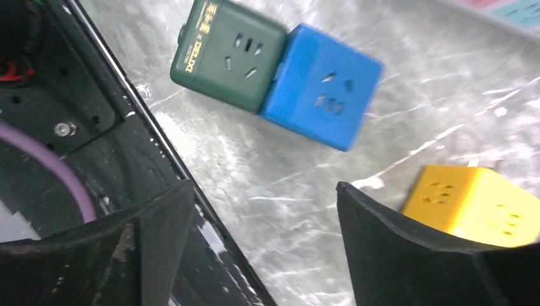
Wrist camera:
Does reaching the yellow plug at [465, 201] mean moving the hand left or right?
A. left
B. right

B

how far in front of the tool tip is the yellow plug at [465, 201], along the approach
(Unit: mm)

10 mm

